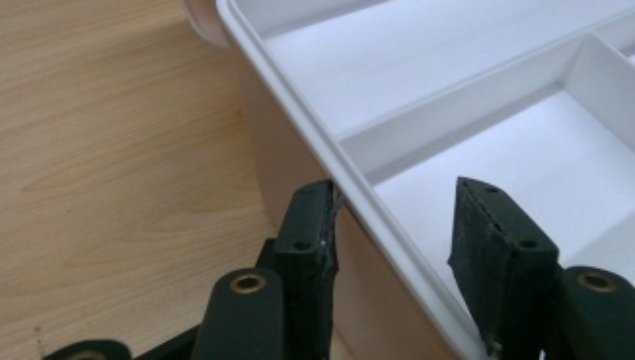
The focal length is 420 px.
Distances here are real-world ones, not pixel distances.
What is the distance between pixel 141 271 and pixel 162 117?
102 mm

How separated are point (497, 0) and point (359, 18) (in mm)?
68

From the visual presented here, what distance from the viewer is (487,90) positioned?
0.156 meters

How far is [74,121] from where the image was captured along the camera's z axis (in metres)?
0.271

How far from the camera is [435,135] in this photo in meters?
0.159

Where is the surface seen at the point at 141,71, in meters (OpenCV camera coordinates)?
(-0.118, -0.073, 0.297)

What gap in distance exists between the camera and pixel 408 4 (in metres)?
0.190

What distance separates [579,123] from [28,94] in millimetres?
313

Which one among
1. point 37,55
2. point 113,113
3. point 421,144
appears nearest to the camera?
point 421,144

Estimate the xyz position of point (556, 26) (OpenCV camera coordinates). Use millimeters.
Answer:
(110, -71, 187)

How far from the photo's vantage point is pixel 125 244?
228 mm

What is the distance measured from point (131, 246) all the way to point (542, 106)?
0.210m

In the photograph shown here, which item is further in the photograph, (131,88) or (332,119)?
(131,88)

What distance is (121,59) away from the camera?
0.302 m

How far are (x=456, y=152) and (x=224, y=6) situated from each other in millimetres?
96

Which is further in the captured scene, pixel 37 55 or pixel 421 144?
pixel 37 55

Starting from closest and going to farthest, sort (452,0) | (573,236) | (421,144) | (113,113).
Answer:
(573,236) < (421,144) < (452,0) < (113,113)

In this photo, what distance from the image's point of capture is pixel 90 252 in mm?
226

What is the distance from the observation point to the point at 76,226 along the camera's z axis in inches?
9.17

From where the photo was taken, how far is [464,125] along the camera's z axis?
0.163 m

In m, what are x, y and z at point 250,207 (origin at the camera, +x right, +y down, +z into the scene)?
(-0.037, 0.016, 0.243)

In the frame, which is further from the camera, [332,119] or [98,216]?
[98,216]

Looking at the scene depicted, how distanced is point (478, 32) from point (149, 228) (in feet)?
0.631
